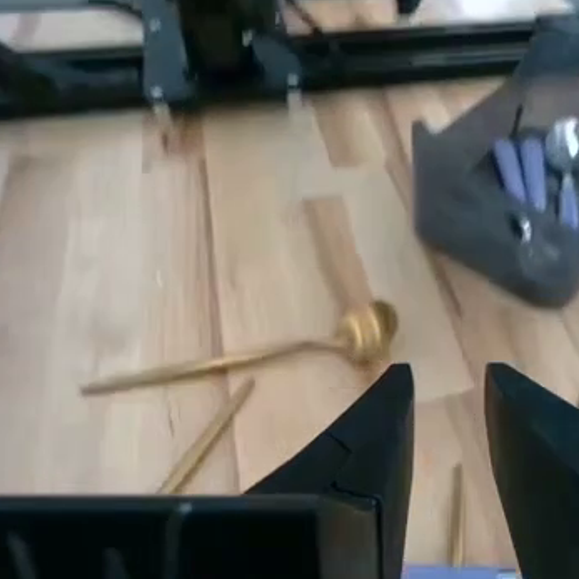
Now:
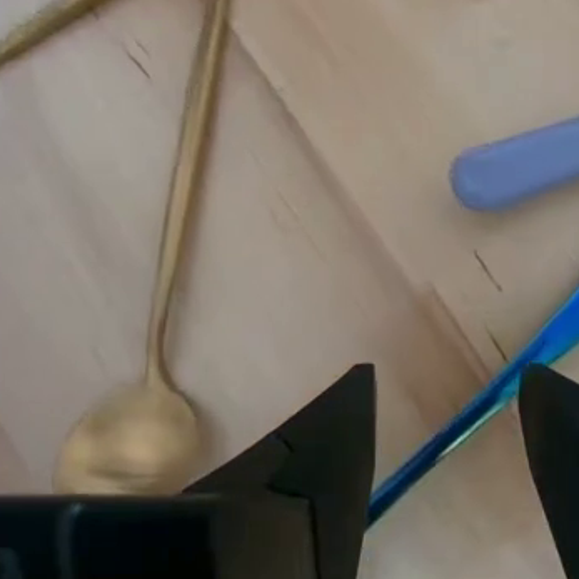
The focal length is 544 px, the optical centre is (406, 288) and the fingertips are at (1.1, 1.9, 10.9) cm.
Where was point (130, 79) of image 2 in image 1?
[161, 431]
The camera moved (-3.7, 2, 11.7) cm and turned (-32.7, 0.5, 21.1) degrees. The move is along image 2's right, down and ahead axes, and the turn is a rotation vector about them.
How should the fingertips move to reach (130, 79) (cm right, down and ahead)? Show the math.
Same point in image 1: (161, 431)
Lens distortion: small
Without the rotation = (161, 431) rotated by (32.7, -0.5, -21.1) degrees = (172, 199)
Shift in y = 199 − 79 = 120 px
Pixels from centre = 199 − 288 = -89 px
Depth = (focal length × move down − pixels from centre × move ahead) ÷ shift = (544 × 2 − (-89) × 11.7) ÷ 120 = (1088 − (-1041.3)) ÷ 120 = 2129.3 ÷ 120 = 17.7 cm
Right of the camera = (x − centre x) × depth ÷ focal length = (130 − 406) × 17.7 ÷ 544 = -9.0 cm
Down from the camera = (y − centre y) × depth ÷ focal length = (79 − 288) × 17.7 ÷ 544 = -6.8 cm
From the fingertips = (right, down, depth) − fingertips = (-9.0, -6.8, 17.7) − (1.1, 1.9, 10.9) = (-10.1, -8.7, 6.8) cm
Would the fingertips close on that exact spot? no
